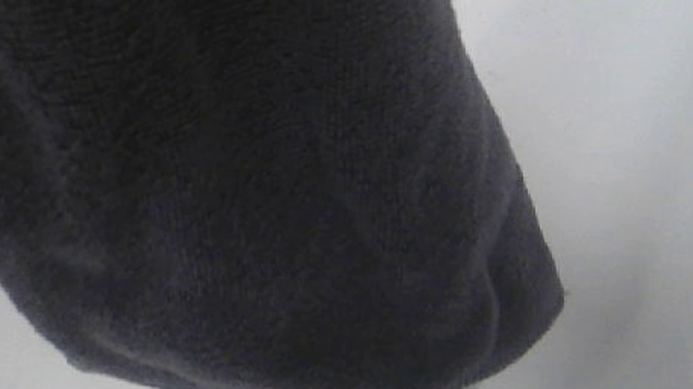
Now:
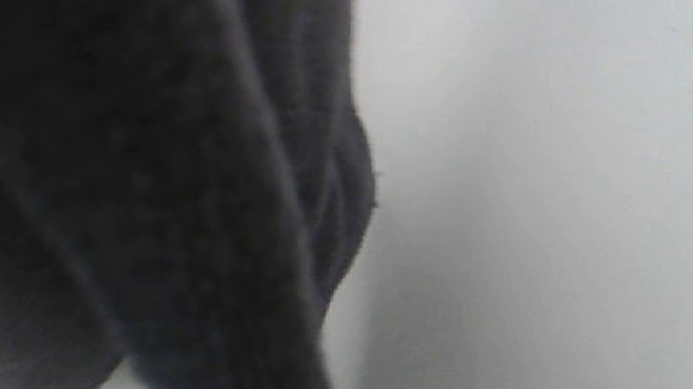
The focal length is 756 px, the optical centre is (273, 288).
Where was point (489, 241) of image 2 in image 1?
out of view
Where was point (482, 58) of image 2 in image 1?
out of view
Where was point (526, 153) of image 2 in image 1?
out of view
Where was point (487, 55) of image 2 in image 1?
out of view
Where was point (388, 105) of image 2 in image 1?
[626, 142]
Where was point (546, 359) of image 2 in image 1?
out of view
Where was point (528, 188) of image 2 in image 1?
out of view
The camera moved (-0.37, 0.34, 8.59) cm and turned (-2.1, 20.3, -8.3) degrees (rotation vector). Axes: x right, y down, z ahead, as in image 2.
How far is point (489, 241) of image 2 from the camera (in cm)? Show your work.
Match in image 1: out of view, so can't triangulate
Depth ~ 23.8 cm
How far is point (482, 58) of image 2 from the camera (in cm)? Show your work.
Match in image 1: out of view, so can't triangulate
Depth ~ 27.1 cm
